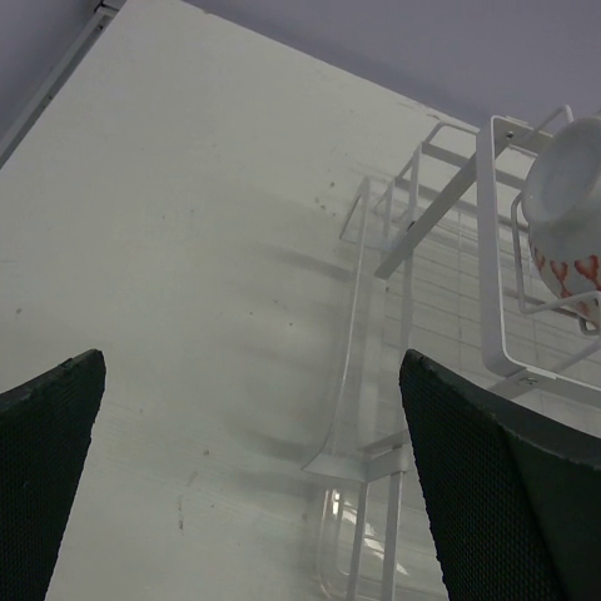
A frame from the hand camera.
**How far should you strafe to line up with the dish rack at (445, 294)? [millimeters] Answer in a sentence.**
The off-center distance of the dish rack at (445, 294) from the gripper centerline is 196 mm right.

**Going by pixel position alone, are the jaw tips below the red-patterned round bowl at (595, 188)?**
Yes.

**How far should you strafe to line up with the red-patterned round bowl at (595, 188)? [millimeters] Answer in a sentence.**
The off-center distance of the red-patterned round bowl at (595, 188) from the gripper centerline is 137 mm right.

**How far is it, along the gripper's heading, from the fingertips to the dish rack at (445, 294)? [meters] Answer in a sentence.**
The forward offset of the dish rack at (445, 294) from the gripper's fingertips along the tool axis is 0.277 m.

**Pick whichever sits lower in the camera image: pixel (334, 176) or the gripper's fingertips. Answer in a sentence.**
In the camera image, the gripper's fingertips appear lower than pixel (334, 176).

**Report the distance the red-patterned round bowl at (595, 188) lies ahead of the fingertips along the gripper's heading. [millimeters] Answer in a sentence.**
The remaining forward travel before the fingers are even with the red-patterned round bowl at (595, 188) is 81 mm.

